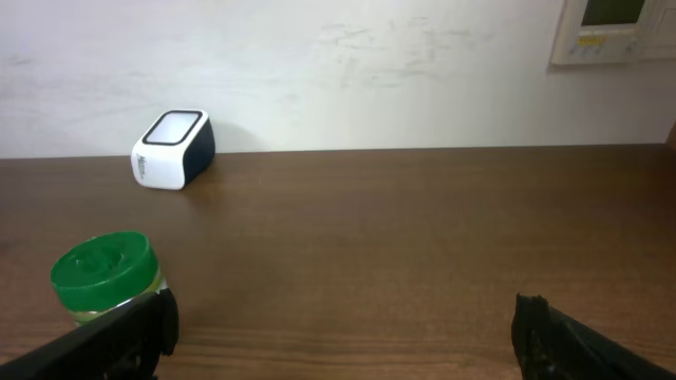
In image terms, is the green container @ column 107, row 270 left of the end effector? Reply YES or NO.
YES

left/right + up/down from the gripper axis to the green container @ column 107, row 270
You'd move 16.4 cm left and 8.3 cm down.

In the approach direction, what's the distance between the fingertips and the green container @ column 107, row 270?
Looks like 12.4 cm.

